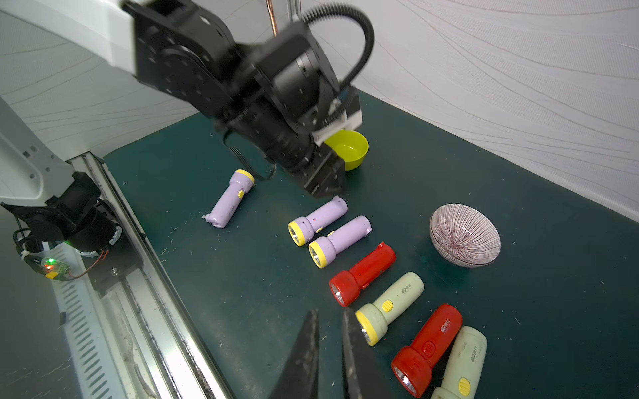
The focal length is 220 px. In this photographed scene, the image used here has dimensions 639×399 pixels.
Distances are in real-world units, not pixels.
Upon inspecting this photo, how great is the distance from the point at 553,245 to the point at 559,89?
306 millimetres

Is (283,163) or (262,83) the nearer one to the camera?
(262,83)

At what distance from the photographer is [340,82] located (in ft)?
0.774

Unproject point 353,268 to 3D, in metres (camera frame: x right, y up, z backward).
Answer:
(0.045, -0.114, -0.373)

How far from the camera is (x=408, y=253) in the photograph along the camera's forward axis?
0.424 m

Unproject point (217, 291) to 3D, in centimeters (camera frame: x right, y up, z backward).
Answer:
(-18.7, -15.3, -37.9)

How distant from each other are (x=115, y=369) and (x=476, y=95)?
34.19 inches

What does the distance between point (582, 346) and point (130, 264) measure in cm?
74.6

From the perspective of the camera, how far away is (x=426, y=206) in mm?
490

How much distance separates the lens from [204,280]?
1.277 ft

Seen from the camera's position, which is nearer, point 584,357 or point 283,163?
point 283,163

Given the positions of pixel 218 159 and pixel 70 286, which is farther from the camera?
pixel 218 159

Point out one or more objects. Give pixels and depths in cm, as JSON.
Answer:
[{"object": "pale green flashlight", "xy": [387, 311], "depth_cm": 32.4}]

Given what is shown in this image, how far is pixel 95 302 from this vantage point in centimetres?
36.3

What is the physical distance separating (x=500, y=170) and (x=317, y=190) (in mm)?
513

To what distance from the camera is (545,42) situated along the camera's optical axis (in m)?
0.449

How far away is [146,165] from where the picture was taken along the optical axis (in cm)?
55.6

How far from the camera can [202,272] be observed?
39.8 cm
